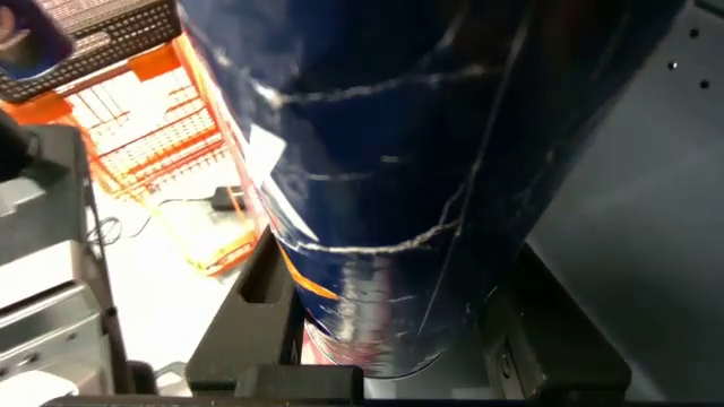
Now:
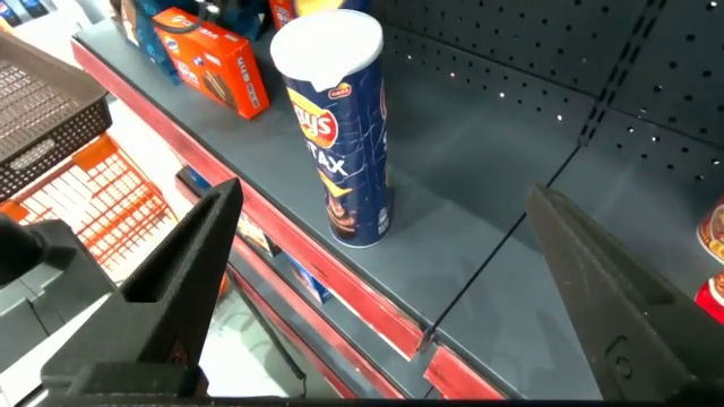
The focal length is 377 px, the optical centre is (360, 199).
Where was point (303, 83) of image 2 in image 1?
out of view
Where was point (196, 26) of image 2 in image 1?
out of view
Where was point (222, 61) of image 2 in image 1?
out of view
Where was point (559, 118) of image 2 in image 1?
out of view
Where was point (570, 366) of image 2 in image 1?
out of view
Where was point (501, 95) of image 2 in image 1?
out of view
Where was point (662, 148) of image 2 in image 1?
out of view
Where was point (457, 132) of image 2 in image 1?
[638, 191]
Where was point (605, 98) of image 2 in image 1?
out of view
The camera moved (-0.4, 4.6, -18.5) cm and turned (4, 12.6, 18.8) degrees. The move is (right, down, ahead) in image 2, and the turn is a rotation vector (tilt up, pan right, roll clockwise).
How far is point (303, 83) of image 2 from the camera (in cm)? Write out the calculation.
Same point in image 1: out of view, so can't triangulate
Estimated depth ~ 22.2 cm
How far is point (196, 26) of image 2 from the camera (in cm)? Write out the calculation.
Same point in image 1: out of view, so can't triangulate
Estimated depth ~ 47.5 cm
